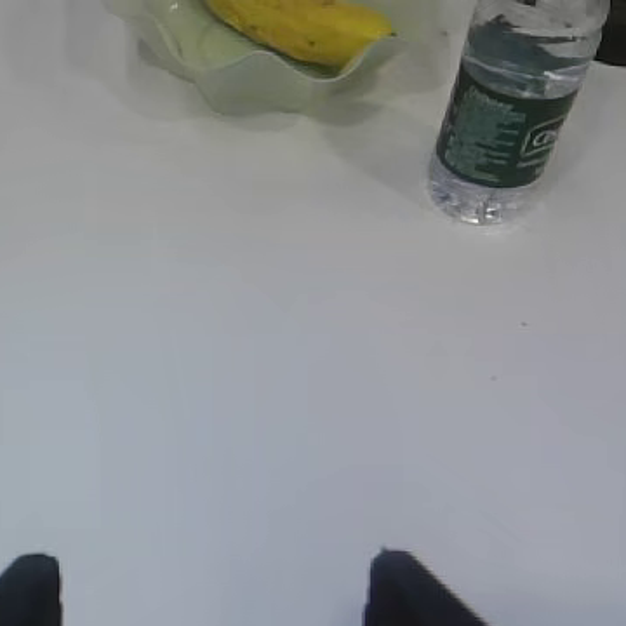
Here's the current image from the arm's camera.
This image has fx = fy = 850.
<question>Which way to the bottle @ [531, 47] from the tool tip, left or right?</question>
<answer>Right</answer>
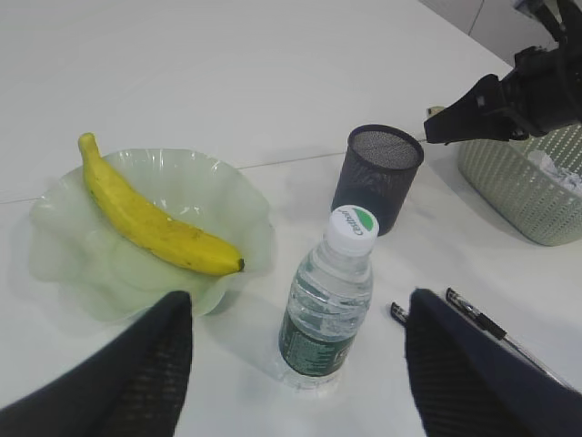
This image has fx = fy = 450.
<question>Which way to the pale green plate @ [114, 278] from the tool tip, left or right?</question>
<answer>Left</answer>
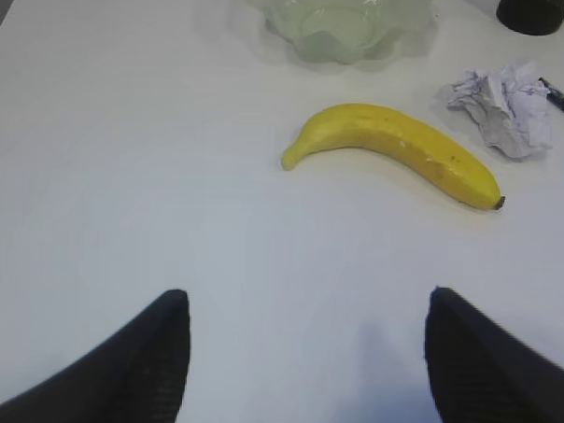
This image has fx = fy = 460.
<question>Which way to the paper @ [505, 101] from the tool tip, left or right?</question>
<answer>Right</answer>
